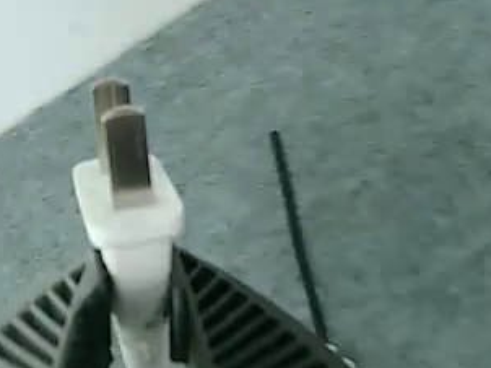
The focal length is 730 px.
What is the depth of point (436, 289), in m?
0.362
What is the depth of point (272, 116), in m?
0.438
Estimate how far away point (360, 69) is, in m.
0.434
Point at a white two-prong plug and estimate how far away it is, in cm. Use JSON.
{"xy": [130, 205], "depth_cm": 11.4}
